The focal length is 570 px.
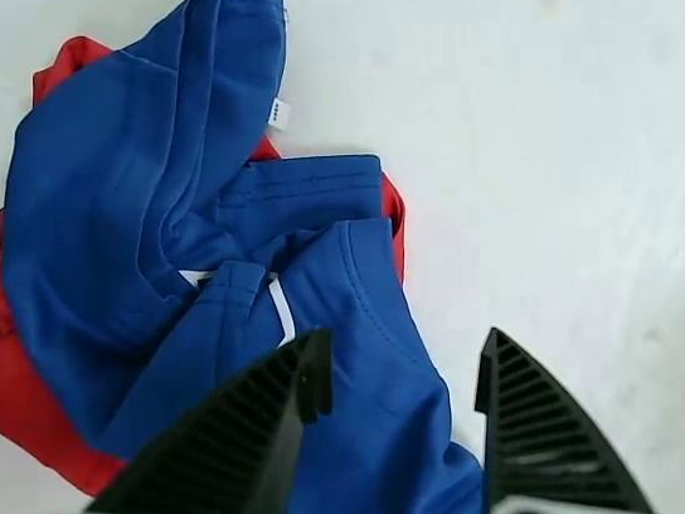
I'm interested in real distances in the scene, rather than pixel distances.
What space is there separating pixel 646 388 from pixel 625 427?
0.019 metres

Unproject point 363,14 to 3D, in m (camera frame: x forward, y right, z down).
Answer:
(0.260, 0.009, -0.110)

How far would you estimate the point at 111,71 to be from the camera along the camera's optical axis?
232 millimetres

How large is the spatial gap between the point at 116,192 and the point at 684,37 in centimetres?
24.2

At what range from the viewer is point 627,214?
0.246 meters

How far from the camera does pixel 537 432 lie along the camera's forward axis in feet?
0.306

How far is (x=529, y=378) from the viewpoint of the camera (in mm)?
107

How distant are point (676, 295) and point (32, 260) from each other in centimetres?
25.9

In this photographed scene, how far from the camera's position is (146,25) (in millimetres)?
271

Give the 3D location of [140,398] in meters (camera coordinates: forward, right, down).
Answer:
(0.204, -0.071, 0.050)

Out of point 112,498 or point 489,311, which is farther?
point 489,311

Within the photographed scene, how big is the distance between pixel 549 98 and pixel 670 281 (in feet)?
0.307

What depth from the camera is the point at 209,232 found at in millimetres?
227

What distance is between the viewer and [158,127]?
22.6 cm

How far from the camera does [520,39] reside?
252 millimetres

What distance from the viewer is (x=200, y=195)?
0.745 ft

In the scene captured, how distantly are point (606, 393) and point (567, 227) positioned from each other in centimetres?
7.4

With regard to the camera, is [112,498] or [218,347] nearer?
[112,498]

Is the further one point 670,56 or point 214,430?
point 670,56

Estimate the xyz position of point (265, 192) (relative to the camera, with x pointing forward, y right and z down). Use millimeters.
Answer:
(255, -34, -29)

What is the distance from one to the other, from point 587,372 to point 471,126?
11.8cm
